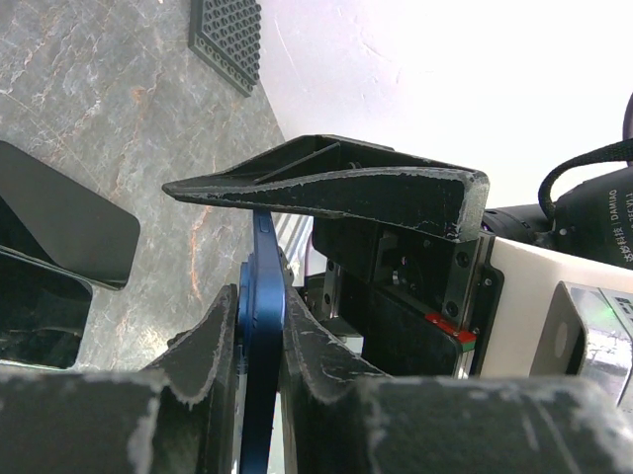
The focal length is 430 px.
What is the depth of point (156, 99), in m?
0.444
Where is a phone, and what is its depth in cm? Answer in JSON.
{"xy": [28, 212], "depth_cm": 30.7}
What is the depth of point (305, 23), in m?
0.613
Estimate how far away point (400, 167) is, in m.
0.149
